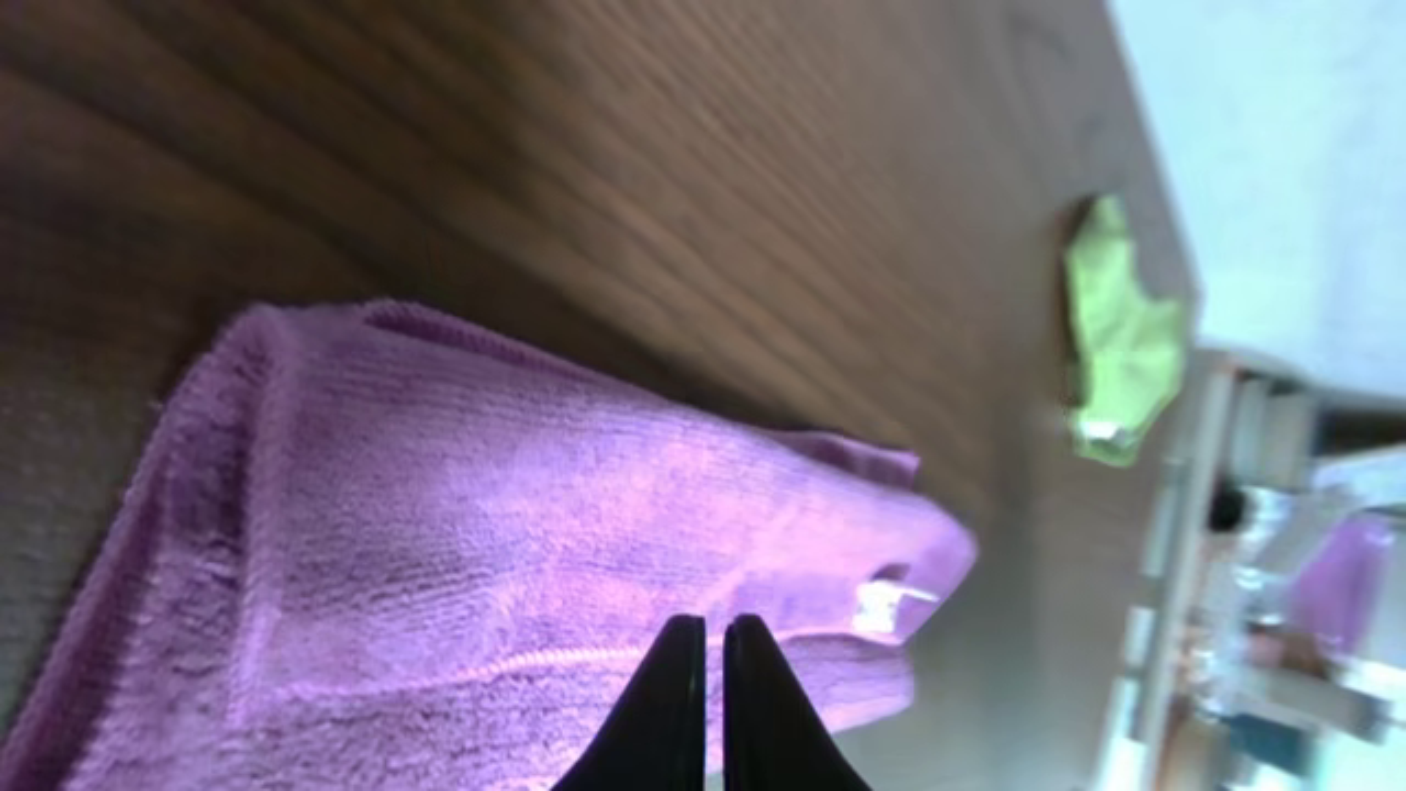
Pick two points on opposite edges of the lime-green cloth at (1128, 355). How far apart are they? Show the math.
Real span: about 20.2 cm
Edges: (1122, 204), (1133, 461)
Apparent span = sqrt((1133 - 1122)^2 + (461 - 204)^2) = 257 px
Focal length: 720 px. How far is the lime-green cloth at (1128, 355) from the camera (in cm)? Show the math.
Depth = focal length * real span / apparent span = 720 * 20.2 / 257 = 56.6 cm
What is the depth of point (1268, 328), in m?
0.974
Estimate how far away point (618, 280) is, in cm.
19.5
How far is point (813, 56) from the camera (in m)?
0.244
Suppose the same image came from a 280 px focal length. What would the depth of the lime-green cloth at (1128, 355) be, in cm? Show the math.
Depth = focal length * real span / apparent span = 280 * 20.2 / 257 = 22.0 cm
